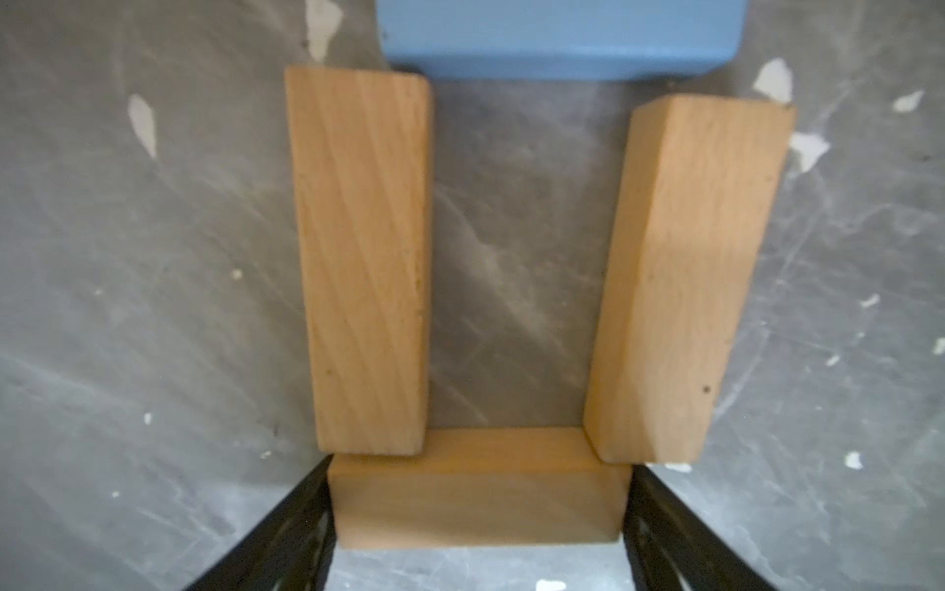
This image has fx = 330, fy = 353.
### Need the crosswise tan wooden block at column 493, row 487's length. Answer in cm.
Probably 7.3 centimetres.

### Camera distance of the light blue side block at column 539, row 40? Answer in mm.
Estimated at 56 millimetres.

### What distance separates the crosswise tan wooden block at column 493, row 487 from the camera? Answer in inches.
Approximately 3.2 inches.

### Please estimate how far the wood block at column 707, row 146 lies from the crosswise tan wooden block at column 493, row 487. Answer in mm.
It comes to 83 millimetres.

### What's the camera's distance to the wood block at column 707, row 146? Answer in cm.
Estimated at 6.2 centimetres.

